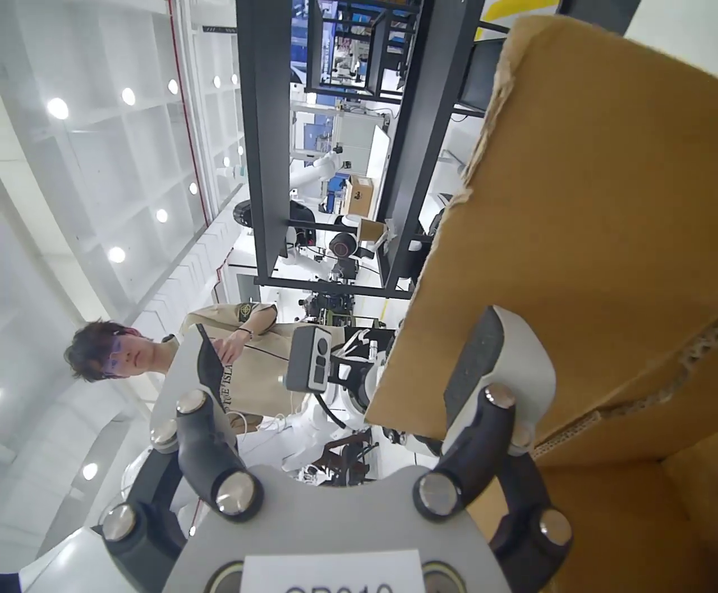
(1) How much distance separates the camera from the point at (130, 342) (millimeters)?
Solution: 783
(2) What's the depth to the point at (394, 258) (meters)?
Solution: 0.658
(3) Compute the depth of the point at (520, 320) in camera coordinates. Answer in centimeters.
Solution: 8.6
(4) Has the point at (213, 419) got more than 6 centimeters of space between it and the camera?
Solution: Yep
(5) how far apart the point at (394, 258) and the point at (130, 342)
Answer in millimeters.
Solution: 794
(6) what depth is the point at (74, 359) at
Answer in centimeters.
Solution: 70.2
